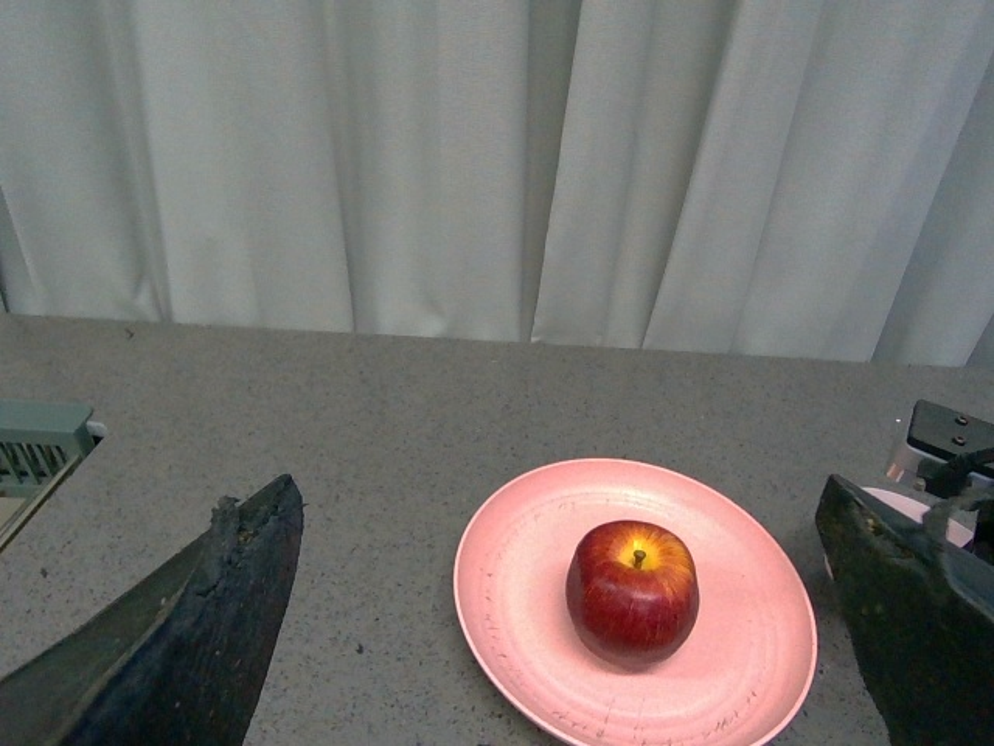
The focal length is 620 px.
Camera distance of the apple? No need to be exact.
334 mm
How far forward is the plate at (733, 684), measured from the fingertips along where the gripper points? No need to be exact.
149 mm
how to center the jaws on the plate at (733, 684)? left or right, up or down, how much
No need to be exact.
right: 132 mm / down: 274 mm
Need to align with the apple: what's my horizontal and vertical correction? No need to be exact.
right: 64 mm / down: 201 mm
